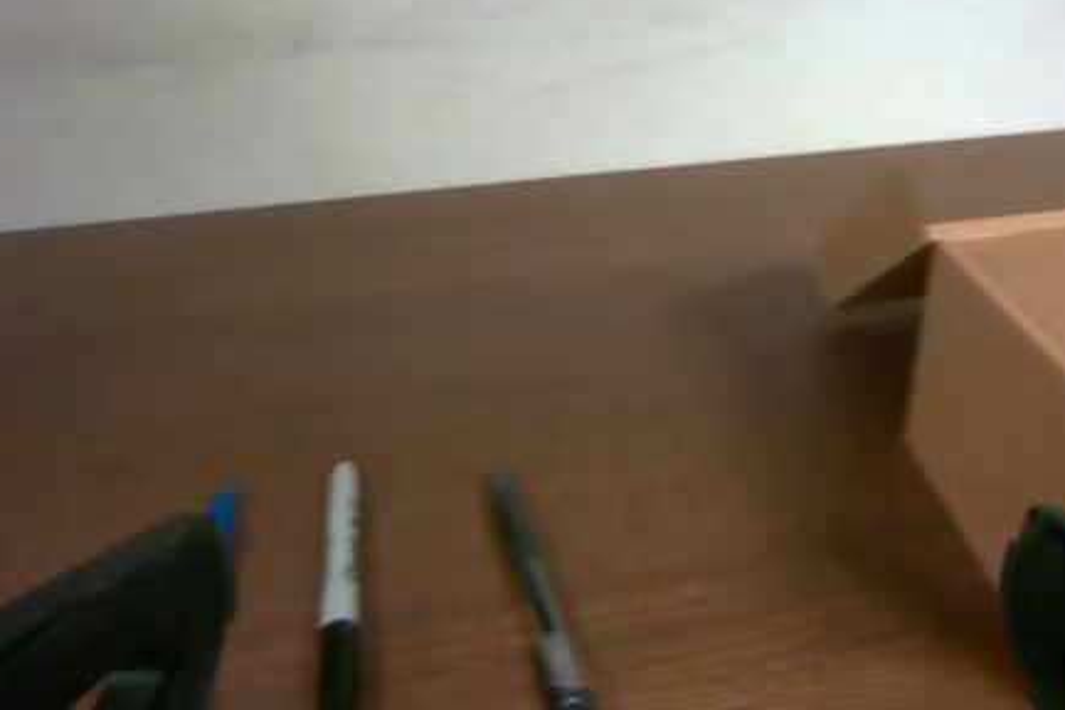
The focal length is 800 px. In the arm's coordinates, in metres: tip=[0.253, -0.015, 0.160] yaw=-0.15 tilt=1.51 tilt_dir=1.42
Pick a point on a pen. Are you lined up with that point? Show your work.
Pen: pixel (516, 516)
Where the gripper would land if lowered vertically: below the image
Error right in the image ~ -0.055 m
Error up in the image ~ 0.163 m
Image right, in the arm's axes = (cos(yaw), sin(yaw)) = (cos(-0.15), sin(-0.15)) = (0.989, -0.149)
Image up, in the arm's axes = (-sin(yaw), cos(yaw)) = (0.149, 0.989)
Move = error right * image right + error up * image up = -0.055 * (0.989, -0.149) + 0.163 * (0.149, 0.989) = (-0.030, 0.169) m
New position = tip + move = (0.253, -0.015) + (-0.030, 0.169) = (0.223, 0.154) m
Length of the move = sqrt((-0.030)**2 + 0.169**2) = 0.172 m
Lined up (within 0.02 m)? 0.172 >= 0.02, so no
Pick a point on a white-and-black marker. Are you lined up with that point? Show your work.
White-and-black marker: pixel (341, 575)
Where the gripper would land if lowered vertically: below the image
Error right in the image ~ -0.115 m
Error up in the image ~ 0.132 m
Image right, in the arm's axes = (cos(yaw), sin(yaw)) = (cos(-0.15), sin(-0.15)) = (0.989, -0.149)
Image up, in the arm's axes = (-sin(yaw), cos(yaw)) = (0.149, 0.989)
Move = error right * image right + error up * image up = -0.115 * (0.989, -0.149) + 0.132 * (0.149, 0.989) = (-0.094, 0.148) m
New position = tip + move = (0.253, -0.015) + (-0.094, 0.148) = (0.159, 0.133) m
Length of the move = sqrt((-0.094)**2 + 0.148**2) = 0.175 m
Lined up (within 0.02 m)? 0.175 >= 0.02, so no
